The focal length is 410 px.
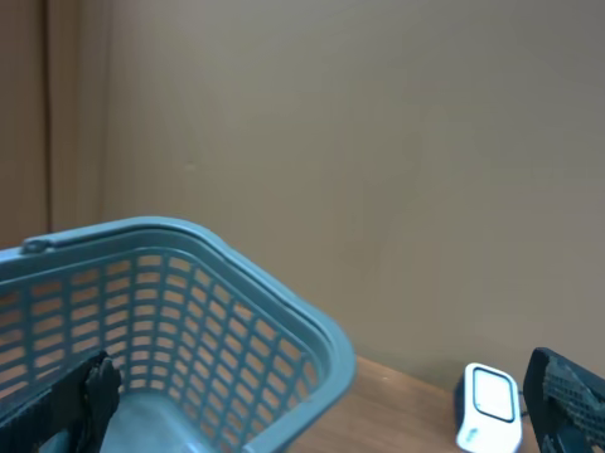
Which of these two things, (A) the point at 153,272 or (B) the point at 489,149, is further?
(B) the point at 489,149

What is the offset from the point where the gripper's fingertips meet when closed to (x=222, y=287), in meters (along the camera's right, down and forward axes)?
(-0.091, 0.033, 0.360)

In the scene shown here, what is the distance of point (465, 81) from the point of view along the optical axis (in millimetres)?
574

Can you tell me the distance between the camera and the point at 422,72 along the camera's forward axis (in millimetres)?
586

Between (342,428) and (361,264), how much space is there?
0.267 meters

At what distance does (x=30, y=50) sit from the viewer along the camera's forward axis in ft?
1.991

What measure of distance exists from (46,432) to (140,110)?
75.1 cm

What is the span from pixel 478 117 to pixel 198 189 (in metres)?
0.492

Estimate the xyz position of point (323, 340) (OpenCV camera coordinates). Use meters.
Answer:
(0.019, 0.104, 0.372)

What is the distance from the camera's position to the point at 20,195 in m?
0.678

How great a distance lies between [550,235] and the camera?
614 millimetres

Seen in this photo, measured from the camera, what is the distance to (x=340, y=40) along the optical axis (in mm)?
604

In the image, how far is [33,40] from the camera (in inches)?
23.76

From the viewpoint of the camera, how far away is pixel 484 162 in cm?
60.5

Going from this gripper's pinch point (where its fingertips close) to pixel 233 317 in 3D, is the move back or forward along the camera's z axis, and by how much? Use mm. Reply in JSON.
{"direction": "forward", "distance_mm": 361}

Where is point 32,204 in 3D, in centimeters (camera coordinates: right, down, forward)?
(-45.3, -3.7, 70.4)

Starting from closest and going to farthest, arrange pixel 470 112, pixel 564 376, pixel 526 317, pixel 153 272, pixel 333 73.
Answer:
pixel 564 376 → pixel 153 272 → pixel 470 112 → pixel 333 73 → pixel 526 317

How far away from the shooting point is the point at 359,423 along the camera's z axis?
0.635m

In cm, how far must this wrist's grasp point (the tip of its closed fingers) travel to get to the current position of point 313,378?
30.7

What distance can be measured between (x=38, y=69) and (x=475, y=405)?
2.784 ft

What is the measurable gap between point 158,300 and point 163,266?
4.7 cm

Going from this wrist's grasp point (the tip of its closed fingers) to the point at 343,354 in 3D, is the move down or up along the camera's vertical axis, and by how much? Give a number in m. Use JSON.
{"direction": "down", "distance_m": 0.076}

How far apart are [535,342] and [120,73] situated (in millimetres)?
861

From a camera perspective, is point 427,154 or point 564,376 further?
point 427,154

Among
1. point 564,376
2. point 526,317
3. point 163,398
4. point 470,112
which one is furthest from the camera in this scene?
point 526,317

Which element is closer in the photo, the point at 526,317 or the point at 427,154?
the point at 427,154

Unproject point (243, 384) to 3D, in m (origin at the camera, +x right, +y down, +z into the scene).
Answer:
(-0.064, 0.176, 0.456)
